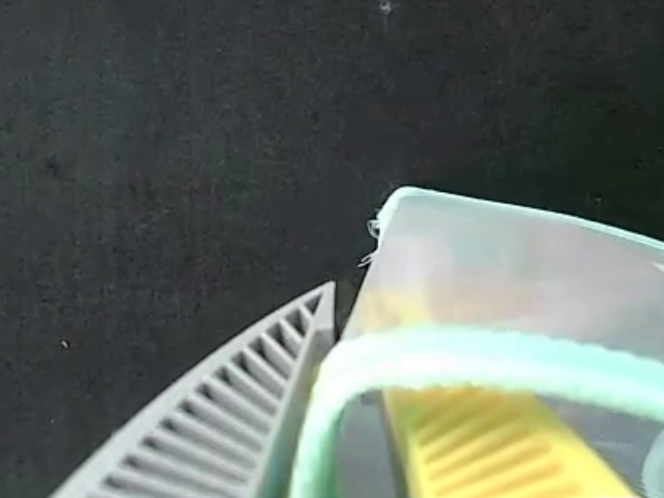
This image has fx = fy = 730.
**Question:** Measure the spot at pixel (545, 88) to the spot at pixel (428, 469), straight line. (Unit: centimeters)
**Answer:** 18.4

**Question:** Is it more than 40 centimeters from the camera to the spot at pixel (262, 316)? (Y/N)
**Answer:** N

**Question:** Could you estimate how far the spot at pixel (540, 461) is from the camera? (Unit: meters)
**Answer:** 0.090

